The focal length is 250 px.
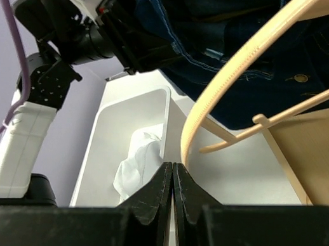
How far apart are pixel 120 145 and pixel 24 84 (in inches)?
18.84

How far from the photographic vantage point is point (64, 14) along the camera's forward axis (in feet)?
1.101

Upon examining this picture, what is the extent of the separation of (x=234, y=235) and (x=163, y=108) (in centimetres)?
70.2

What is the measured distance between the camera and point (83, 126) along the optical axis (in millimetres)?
1091

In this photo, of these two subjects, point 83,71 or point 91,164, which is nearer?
point 91,164

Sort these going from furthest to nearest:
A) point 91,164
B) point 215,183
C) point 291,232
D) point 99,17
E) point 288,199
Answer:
point 91,164 > point 215,183 > point 288,199 > point 99,17 > point 291,232

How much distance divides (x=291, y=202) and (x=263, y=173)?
8.7 centimetres

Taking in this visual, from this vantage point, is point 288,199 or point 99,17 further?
point 288,199

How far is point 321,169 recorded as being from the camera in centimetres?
49.5

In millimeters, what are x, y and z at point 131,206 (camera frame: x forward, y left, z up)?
(80, 11, -27)

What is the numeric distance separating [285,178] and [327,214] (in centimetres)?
56.8

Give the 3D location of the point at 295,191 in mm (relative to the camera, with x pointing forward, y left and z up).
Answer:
(469, -255, -132)

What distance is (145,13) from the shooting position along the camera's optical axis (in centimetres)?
29.6

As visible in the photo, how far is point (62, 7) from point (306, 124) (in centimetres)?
52.8

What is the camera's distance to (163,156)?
54.3 cm

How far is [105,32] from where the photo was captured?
311 mm

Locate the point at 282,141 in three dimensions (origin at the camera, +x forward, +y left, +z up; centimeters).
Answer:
(56.8, -27.3, -4.3)

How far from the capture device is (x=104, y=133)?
0.768 metres

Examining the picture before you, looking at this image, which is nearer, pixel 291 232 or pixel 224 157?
pixel 291 232

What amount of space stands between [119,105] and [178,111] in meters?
0.192

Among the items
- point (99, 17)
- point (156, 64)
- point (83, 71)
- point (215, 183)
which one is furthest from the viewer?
point (83, 71)

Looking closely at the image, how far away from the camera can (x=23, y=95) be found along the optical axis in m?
0.361

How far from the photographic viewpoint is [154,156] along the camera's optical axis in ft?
1.979
